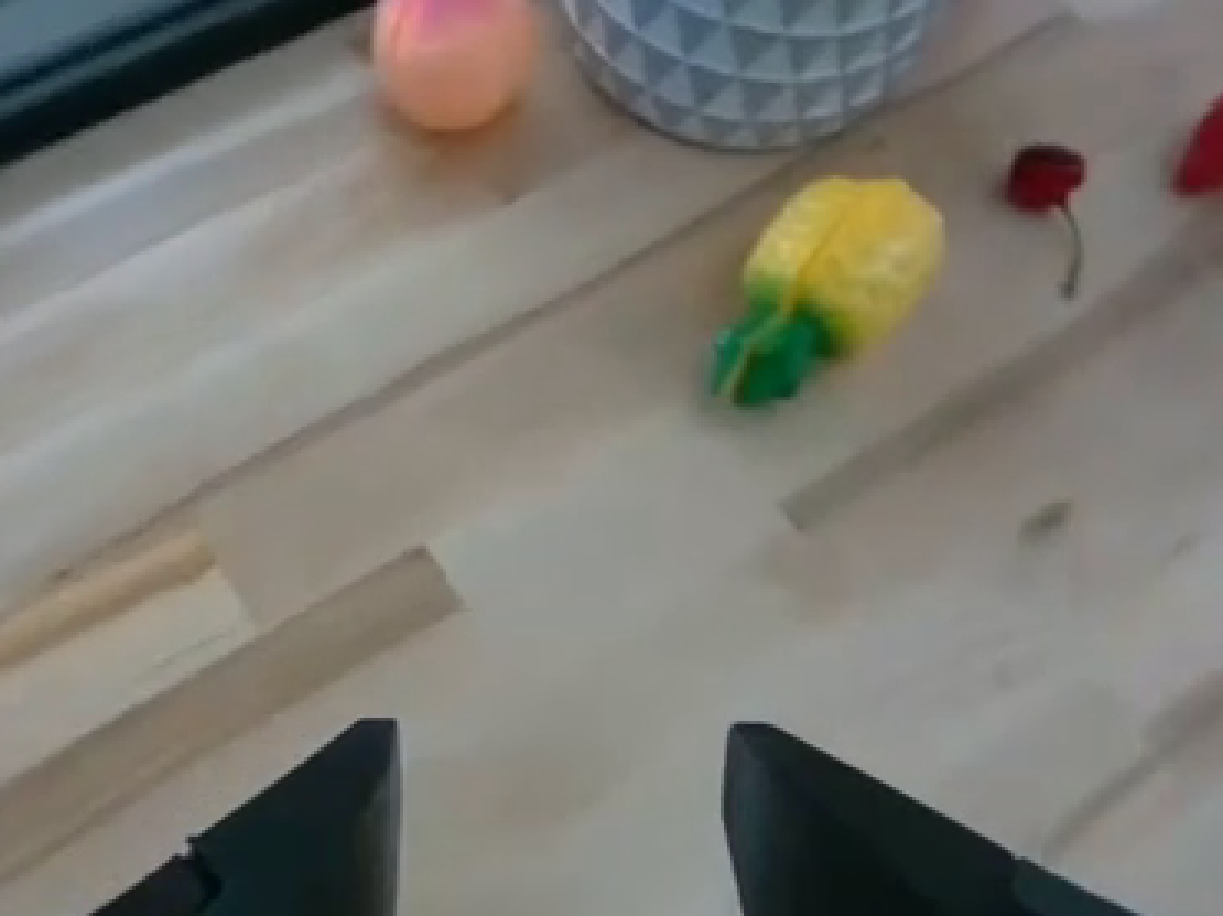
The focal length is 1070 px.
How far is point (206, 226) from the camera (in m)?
0.345
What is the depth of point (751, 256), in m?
0.349
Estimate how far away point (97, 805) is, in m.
0.282
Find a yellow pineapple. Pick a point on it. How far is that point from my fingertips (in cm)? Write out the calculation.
Where the fingertips would meet: pixel (568, 766), depth ≈ 11.0 cm
Yellow pineapple: pixel (844, 259), depth ≈ 30.1 cm
Forward = object depth - fingertip depth = 30.1 - 11.0 = 19.1 cm
Right of the fingertips ≈ 9.6 cm
Down from the fingertips ≈ -10.9 cm
Total distance = sqrt(forward^2 + right^2 + down^2) = sqrt(19.1^2 + 9.6^2 + (-10.9)^2) = 24.0 cm
